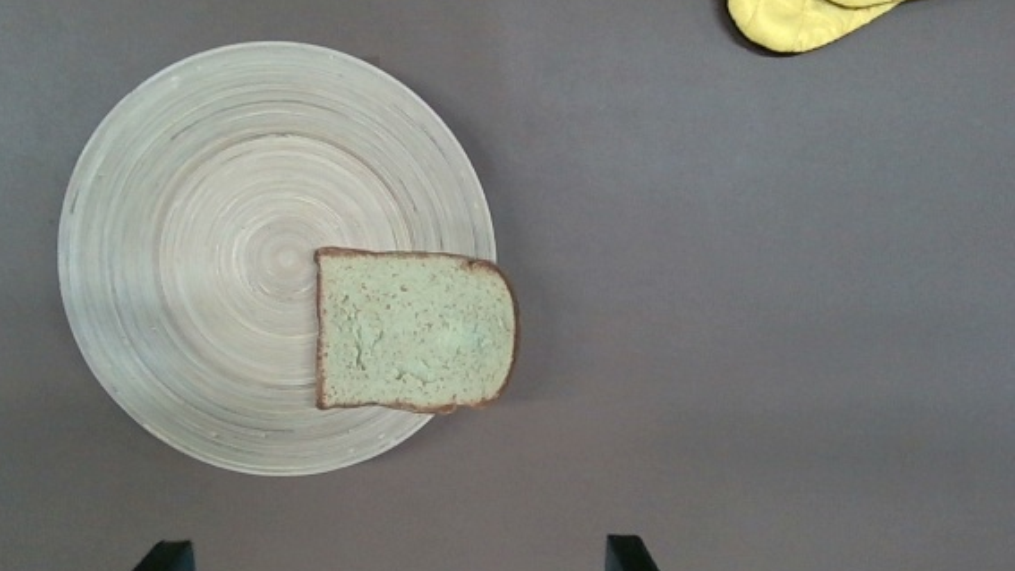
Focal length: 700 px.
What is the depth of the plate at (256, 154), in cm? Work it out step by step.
True span ~ 30.0 cm
Edges: (186, 454), (348, 56)
Span in pixels = sqrt((348 - 186)**2 + (454 - 56)**2) = 430 px
Depth = focal length * true span / span in pixels = 700 * 30.0 / 430 = 48.8 cm
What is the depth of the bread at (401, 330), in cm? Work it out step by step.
True span ~ 13.9 cm
Edges: (318, 328), (515, 334)
Span in pixels = sqrt((515 - 318)**2 + (334 - 328)**2) = 197 px
Depth = focal length * true span / span in pixels = 700 * 13.9 / 197 = 49.4 cm
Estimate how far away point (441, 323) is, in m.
0.472
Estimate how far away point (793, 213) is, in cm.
52.9
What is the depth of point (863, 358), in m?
0.546
